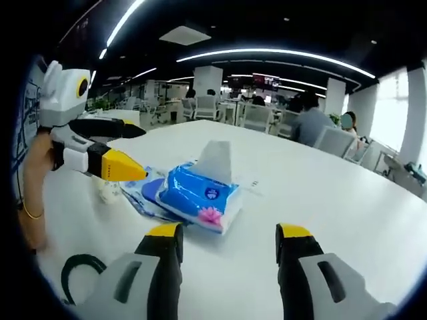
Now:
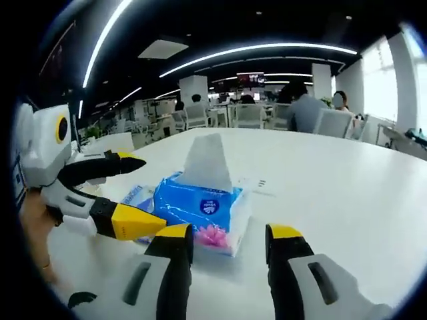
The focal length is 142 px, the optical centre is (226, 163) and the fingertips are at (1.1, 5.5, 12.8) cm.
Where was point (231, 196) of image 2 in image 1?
[229, 189]
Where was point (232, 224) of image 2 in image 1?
[226, 210]
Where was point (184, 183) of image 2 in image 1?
[195, 173]
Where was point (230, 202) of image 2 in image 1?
[228, 193]
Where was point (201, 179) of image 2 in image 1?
[209, 172]
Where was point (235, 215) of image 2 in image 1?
[229, 203]
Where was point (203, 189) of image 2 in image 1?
[209, 180]
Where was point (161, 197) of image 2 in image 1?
[176, 180]
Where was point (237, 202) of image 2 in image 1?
[233, 194]
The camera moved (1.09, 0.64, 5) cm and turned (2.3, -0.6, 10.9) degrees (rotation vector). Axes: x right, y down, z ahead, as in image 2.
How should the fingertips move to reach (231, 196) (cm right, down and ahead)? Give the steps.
In image 1: (229, 189)
Lens distortion: small
Corrected for the turn = (229, 189) rotated by (-2.3, 0.6, -10.9) degrees = (236, 194)
Disparity in x = 236 - 231 = 5 px, too small to triangulate
Depth by eye: about 15.2 cm
Right of the camera = (x - centre x) * depth / focal length = (231 - 226) * 15.2 / 142 = 0.5 cm
Down from the camera = (y - centre y) * depth / focal length = (196 - 163) * 15.2 / 142 = 3.5 cm
Offset = (right, down, depth) - fingertips = (0.5, 3.5, 15.2) - (1.1, 5.5, 12.8) = (-0.6, -2.0, 2.4) cm
Between the fingers? no
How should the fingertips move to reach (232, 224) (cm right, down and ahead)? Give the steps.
In image 1: (226, 210)
Lens distortion: too large to triangulate
Depth by eye: about 13.8 cm
Right of the camera: about 0.7 cm
Down from the camera: about 6.4 cm
Offset = (right, down, depth) - fingertips = (0.7, 6.4, 13.8) - (1.1, 5.5, 12.8) = (-0.4, 0.9, 1.0) cm
Between the fingers? maybe
